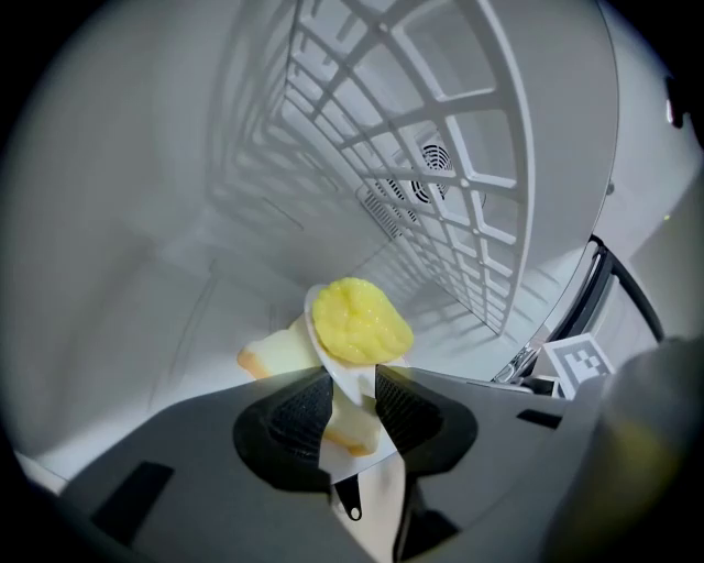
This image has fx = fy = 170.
[INFO] pixel <333, 269> camera distance: 0.223 metres
[INFO] pixel <460, 183> depth estimate: 0.062 metres
[INFO] dist pixel <231, 228> to pixel <460, 183>: 0.195 metres
